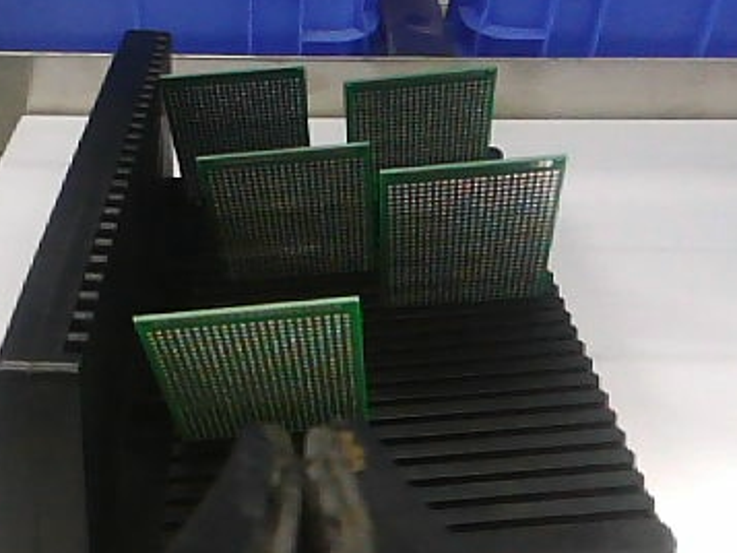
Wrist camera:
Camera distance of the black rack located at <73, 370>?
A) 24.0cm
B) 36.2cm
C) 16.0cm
A) 24.0cm
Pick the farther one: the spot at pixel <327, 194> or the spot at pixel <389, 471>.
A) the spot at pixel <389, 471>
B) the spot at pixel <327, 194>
B) the spot at pixel <327, 194>
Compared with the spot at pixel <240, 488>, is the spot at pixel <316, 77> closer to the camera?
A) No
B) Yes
A) No
